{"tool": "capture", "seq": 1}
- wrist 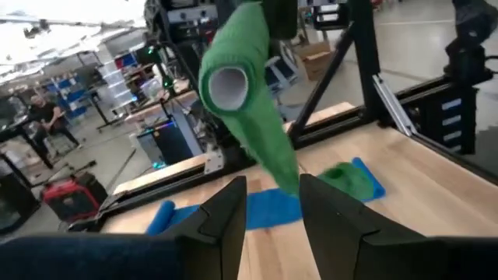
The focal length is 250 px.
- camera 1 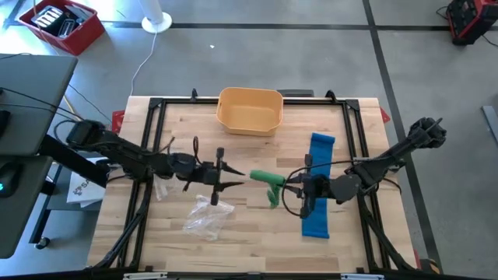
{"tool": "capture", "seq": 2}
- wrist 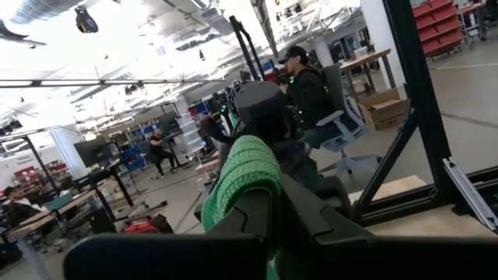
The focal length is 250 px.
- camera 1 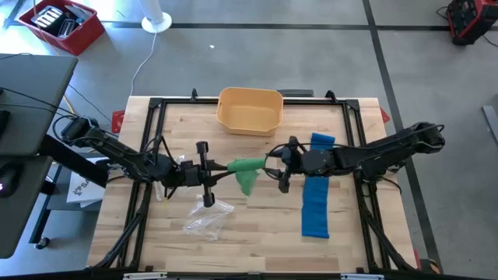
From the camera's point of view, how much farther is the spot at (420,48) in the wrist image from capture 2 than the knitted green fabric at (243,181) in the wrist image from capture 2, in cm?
40.4
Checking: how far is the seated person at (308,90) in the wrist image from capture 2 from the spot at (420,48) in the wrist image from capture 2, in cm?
187.6
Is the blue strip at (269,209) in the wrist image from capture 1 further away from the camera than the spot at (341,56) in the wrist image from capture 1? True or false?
false
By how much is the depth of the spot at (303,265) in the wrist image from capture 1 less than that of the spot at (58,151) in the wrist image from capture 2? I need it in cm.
415.5
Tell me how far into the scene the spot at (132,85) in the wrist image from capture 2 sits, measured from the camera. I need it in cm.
515.7
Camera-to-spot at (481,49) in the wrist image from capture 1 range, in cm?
56.8
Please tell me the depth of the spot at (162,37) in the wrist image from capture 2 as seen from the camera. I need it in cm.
479.2
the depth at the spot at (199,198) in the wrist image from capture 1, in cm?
58.2
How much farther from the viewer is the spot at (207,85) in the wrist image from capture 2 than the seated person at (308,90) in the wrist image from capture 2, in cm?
311.6
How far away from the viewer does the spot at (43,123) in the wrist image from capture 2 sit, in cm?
456.3
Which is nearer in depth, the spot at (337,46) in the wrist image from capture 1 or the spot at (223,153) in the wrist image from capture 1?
spot at (337,46) in the wrist image from capture 1
